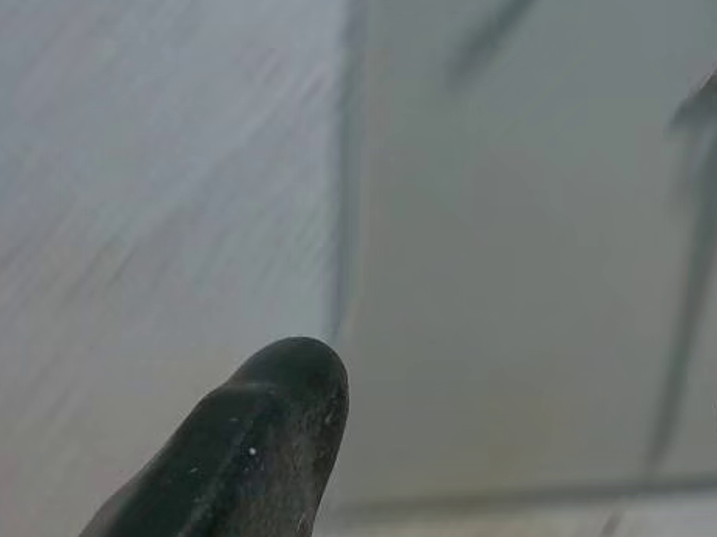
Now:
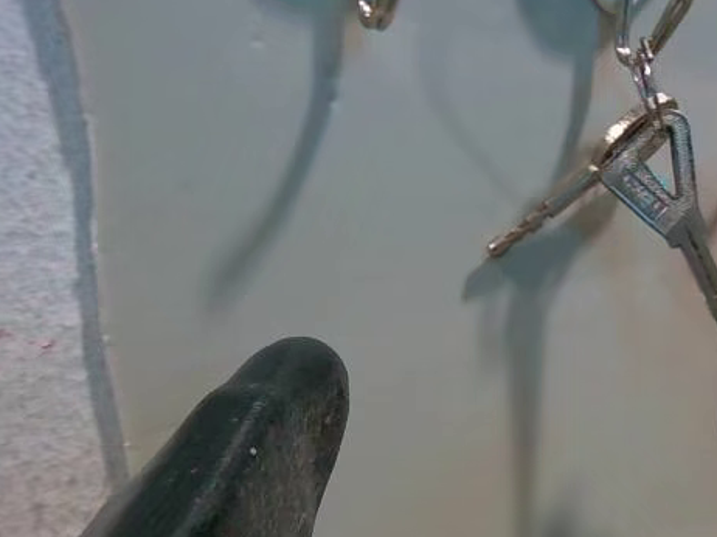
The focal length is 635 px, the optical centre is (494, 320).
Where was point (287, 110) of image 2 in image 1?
out of view
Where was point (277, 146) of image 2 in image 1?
out of view
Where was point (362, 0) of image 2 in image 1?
out of view
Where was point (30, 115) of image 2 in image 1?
out of view
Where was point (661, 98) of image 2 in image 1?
out of view
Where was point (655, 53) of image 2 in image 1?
out of view
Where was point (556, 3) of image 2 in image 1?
out of view
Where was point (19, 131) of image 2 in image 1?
out of view
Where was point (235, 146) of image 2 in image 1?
out of view
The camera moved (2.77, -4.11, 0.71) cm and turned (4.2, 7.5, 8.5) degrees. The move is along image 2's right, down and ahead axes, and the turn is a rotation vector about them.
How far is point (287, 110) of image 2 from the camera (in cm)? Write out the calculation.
Match in image 1: out of view, so can't triangulate
Depth ≈ 12.4 cm
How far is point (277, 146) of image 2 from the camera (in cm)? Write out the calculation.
Match in image 1: out of view, so can't triangulate
Depth ≈ 12.5 cm
